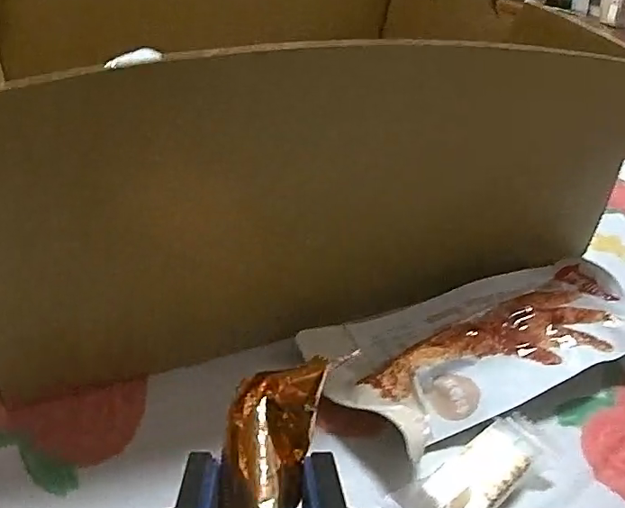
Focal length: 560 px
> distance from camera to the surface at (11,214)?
From the viewpoint of this photo, the surface at (11,214) is 13.8 centimetres away.
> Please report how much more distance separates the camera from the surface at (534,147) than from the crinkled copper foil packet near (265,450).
The distance from the camera to the surface at (534,147) minus the distance to the crinkled copper foil packet near (265,450) comes out to 10.2 centimetres.
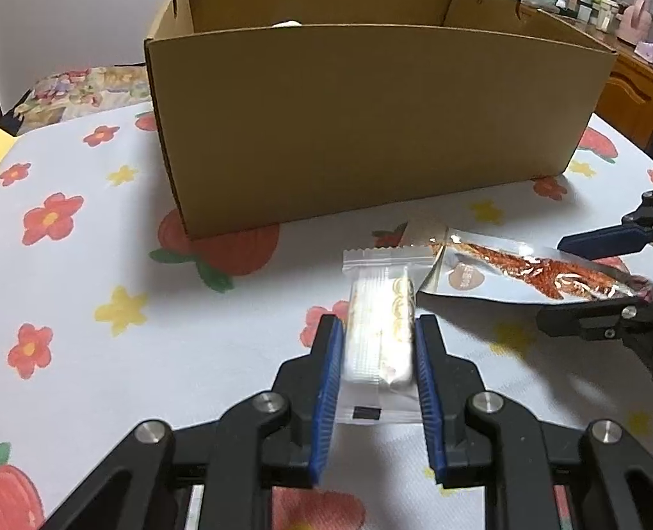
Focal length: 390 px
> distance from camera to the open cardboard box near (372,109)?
From the viewpoint of this photo, the open cardboard box near (372,109) is 19.1 centimetres away.
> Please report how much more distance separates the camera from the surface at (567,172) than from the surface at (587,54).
The distance from the camera to the surface at (567,172) minus the distance to the surface at (587,54) comes out to 10.6 centimetres.
